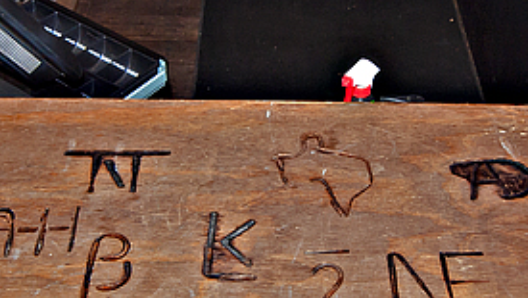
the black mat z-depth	318cm
